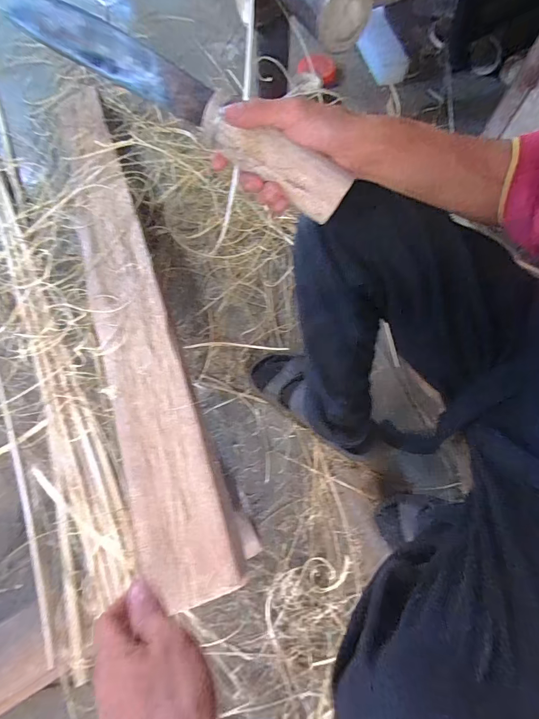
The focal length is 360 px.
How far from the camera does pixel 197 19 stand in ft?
3.22

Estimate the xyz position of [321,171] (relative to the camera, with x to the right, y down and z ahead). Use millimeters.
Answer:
(41, -151, 285)

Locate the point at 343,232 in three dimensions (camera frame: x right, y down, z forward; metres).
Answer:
(0.070, -0.121, 0.343)

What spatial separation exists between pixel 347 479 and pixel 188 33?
1220 mm

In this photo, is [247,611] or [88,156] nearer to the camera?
[247,611]

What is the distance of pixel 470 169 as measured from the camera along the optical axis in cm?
31.0

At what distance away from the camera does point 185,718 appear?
7.42 inches

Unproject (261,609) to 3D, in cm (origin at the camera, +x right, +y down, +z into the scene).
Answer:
(-1.3, 36.4, 53.7)

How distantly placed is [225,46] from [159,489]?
1097mm

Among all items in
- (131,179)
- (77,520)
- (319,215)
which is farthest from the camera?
(131,179)

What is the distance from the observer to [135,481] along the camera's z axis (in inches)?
18.99

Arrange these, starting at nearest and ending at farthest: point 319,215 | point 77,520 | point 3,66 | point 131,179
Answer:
point 319,215
point 77,520
point 131,179
point 3,66

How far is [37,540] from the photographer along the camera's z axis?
0.50 m

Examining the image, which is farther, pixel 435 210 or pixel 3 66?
pixel 3 66

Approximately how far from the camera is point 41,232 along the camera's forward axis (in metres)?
0.72

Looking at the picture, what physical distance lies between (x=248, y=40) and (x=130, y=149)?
30.8 centimetres

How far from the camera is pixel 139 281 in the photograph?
61.9cm

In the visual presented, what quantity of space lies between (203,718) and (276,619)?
38.2 centimetres

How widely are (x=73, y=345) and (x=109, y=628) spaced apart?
0.50m

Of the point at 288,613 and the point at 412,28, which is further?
the point at 412,28

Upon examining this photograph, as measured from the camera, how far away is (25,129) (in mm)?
864

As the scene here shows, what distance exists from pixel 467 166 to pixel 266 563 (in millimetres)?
565

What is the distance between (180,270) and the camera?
2.439ft
